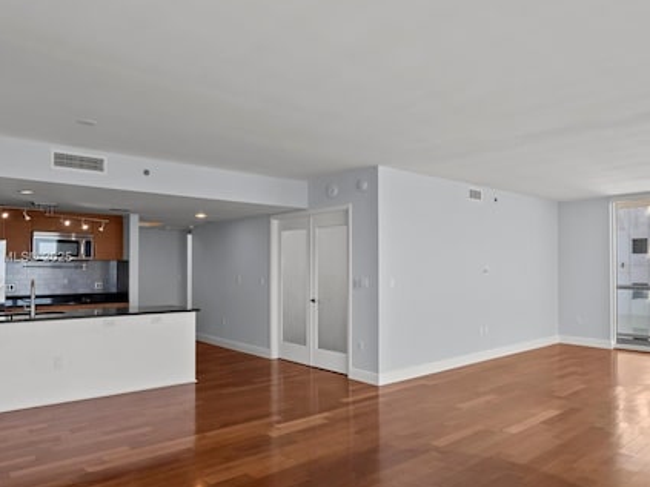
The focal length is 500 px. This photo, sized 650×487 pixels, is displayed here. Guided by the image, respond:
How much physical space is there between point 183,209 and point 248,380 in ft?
8.65

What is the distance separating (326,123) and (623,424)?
370cm

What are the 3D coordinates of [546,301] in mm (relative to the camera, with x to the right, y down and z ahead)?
(3984, 1049, 8701)

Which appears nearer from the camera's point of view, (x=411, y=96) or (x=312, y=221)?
(x=411, y=96)

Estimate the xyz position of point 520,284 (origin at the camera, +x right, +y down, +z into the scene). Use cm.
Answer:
(327, 69, 813)

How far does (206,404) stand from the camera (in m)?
5.26

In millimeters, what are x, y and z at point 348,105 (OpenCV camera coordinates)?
(184, -1040, 3822)

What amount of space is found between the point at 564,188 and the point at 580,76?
4.87m

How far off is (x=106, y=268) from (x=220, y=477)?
19.4 feet

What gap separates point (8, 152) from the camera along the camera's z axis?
4.93 metres

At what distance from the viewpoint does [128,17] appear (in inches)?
101

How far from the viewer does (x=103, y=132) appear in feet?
15.4

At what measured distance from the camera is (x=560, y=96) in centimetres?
348

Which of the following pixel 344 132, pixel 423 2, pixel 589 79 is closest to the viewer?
pixel 423 2

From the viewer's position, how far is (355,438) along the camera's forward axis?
4.06 metres

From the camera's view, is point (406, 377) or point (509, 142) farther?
point (406, 377)

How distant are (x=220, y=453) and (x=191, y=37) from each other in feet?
9.40

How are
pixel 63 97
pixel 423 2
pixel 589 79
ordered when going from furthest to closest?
pixel 63 97
pixel 589 79
pixel 423 2

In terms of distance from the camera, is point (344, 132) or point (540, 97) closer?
point (540, 97)

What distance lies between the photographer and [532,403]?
4964 millimetres

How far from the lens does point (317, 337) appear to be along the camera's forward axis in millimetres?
7112

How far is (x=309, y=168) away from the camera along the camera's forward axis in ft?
20.5

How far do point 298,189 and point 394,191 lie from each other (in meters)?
1.53
